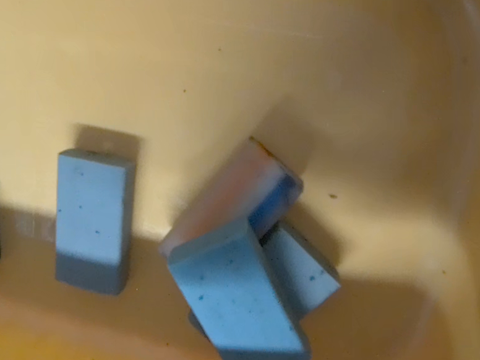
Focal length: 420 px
**What would a ruler say the blue eraser at pixel (93, 233) is, lengthwise?**
Approximately 0.045m.

**open gripper how much for the blue eraser at pixel (93, 233)?**
Approximately 0.025m.

